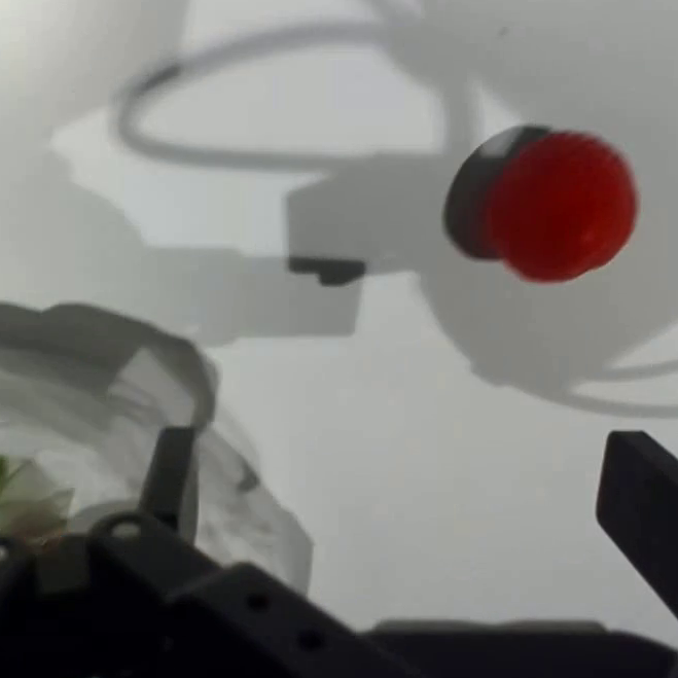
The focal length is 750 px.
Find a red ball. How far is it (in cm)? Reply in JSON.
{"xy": [564, 205], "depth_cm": 21.9}
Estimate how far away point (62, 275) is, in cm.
27.0
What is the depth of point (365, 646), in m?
0.084
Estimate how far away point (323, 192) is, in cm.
25.8
